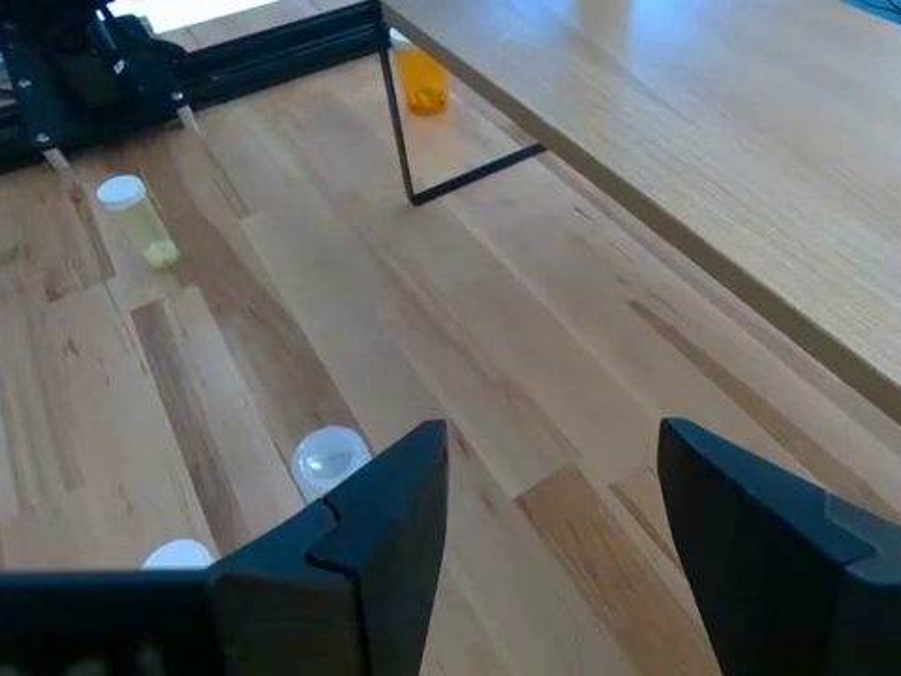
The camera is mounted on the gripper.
**Switching this landscape shot to portrait by rotating it 90 degrees to the right, is the pale yellow bottle near (124, 199) below or above the white round cap near (333, 453)?
[A] above
[B] below**
A

**Ranking the objects by how close they appear to the image's bottom edge, closest first, does the pale yellow bottle near (124, 199) rank above the white round cap near (333, 453)?
[A] yes
[B] no**
B

**If the arm picks up the pale yellow bottle near (124, 199) and sets it down on the white round cap near (333, 453), is its sideways motion in the image rightward?
[A] yes
[B] no**
A

